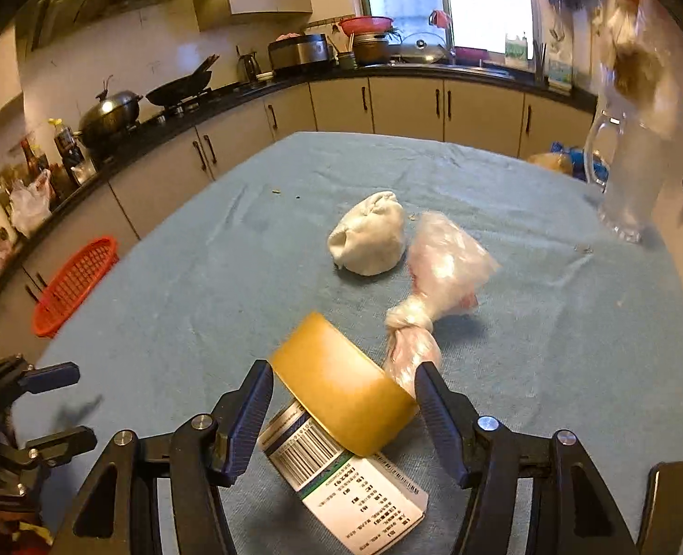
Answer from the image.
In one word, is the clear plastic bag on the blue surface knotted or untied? Knotted
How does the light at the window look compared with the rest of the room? Very bright, washed out
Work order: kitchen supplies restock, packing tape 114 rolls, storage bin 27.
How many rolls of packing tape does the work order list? 114 rolls
Which one is deeper in the image, the spot at pixel (219, 361) or the spot at pixel (552, 129)? The spot at pixel (552, 129).
Work out which of the yellow tape roll at pixel (343, 383) and the crumpled white wad at pixel (371, 240) is closer to the camera. The yellow tape roll.
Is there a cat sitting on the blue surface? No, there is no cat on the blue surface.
What's the depth to the white barcoded box at pixel (347, 490)? 9.3 centimetres.
